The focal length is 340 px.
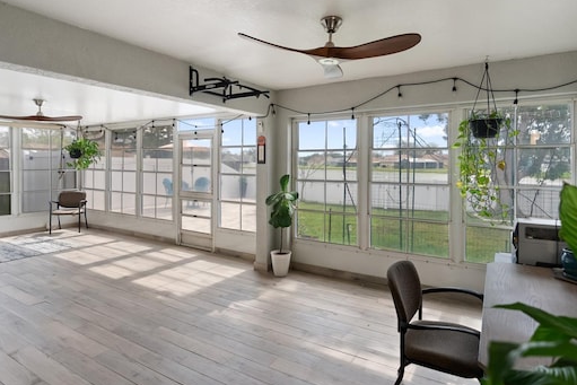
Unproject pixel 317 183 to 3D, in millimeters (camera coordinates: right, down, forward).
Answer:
(404, -129, 4495)

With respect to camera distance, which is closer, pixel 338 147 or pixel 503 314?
pixel 503 314

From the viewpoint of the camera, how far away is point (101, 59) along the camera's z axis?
105 inches

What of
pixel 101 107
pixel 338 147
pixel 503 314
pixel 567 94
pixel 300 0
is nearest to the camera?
pixel 503 314

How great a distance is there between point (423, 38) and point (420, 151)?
4.72ft

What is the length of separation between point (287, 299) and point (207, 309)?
2.73 ft

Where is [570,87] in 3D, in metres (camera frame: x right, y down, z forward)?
(2.54, -0.95, 2.85)

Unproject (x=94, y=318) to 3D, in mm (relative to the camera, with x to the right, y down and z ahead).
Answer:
(-1813, 1179, 3308)

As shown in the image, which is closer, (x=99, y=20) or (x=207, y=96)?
(x=99, y=20)

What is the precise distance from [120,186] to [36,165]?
1.99m

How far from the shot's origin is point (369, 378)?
231 centimetres

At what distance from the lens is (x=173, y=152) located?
21.0ft

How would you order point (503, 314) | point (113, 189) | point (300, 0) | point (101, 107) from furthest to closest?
1. point (113, 189)
2. point (101, 107)
3. point (300, 0)
4. point (503, 314)

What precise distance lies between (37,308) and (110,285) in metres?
0.75

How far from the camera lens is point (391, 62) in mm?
3245

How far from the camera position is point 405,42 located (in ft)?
5.93

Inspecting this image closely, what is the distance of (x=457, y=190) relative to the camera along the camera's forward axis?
11.5ft

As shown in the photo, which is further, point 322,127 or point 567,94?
point 322,127

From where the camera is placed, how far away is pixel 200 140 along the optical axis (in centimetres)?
597

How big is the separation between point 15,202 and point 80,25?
21.4 feet

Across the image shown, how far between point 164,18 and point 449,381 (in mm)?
3181

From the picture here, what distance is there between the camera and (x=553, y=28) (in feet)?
7.71

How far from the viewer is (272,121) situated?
15.2 feet
